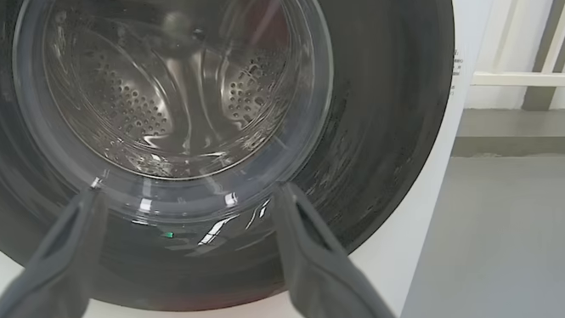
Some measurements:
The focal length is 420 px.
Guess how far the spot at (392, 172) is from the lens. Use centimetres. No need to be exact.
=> 40 centimeters
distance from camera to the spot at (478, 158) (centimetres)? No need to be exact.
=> 137 centimeters
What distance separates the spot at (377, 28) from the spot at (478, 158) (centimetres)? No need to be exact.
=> 114 centimeters
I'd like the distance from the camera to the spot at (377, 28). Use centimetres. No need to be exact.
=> 35 centimeters
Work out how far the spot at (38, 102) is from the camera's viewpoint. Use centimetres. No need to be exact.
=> 36 centimeters
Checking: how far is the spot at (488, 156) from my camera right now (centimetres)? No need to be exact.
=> 138 centimeters
